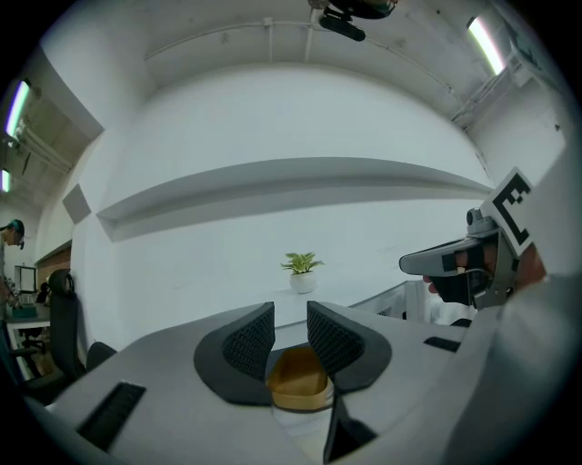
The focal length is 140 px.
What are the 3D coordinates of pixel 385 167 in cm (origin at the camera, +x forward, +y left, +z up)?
(62.2, -52.0, 36.2)

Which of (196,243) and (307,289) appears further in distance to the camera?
(196,243)

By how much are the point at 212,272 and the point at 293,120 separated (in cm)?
81.7

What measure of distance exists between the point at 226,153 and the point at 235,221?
0.293 meters

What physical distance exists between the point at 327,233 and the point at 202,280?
0.599 m

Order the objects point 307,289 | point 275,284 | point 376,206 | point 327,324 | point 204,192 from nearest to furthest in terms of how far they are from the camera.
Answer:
1. point 327,324
2. point 307,289
3. point 275,284
4. point 204,192
5. point 376,206

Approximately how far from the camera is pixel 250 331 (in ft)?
0.241

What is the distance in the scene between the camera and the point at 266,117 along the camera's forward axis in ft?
1.868

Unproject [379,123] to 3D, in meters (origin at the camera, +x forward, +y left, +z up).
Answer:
(0.649, -0.578, 0.717)

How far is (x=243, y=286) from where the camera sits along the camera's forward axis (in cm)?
53.4

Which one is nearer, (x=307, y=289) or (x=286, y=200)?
(x=307, y=289)

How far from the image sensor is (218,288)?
52.3cm

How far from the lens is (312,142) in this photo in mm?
538

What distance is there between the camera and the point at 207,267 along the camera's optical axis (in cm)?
54.0

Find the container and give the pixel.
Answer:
(296, 376)

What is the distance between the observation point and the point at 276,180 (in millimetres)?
635

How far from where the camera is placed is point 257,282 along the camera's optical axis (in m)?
0.543

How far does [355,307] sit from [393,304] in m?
0.086
